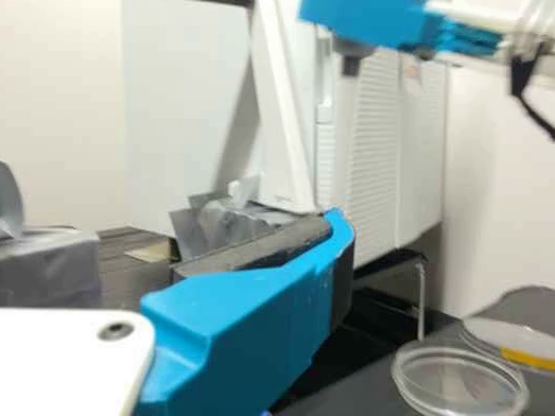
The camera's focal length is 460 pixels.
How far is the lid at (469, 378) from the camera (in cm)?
34.5
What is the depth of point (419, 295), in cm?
73.0
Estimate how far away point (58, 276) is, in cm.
35.7
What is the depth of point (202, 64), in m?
0.61
